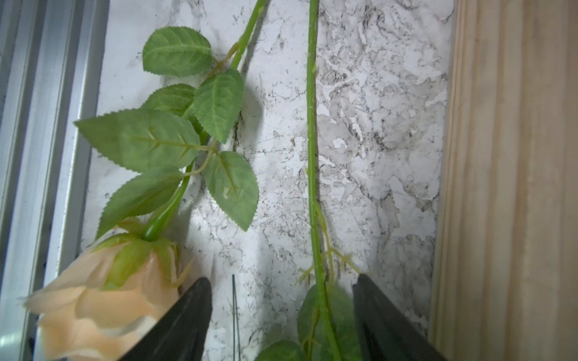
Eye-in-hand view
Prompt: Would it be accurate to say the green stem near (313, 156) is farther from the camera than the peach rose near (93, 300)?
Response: yes

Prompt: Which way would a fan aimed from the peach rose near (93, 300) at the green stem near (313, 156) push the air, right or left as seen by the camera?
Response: right

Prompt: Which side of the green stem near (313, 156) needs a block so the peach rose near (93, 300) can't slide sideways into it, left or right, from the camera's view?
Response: left

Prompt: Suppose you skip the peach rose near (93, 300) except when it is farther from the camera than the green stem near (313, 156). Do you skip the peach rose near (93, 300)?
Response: yes

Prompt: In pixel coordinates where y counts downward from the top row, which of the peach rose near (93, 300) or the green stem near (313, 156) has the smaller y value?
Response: the green stem

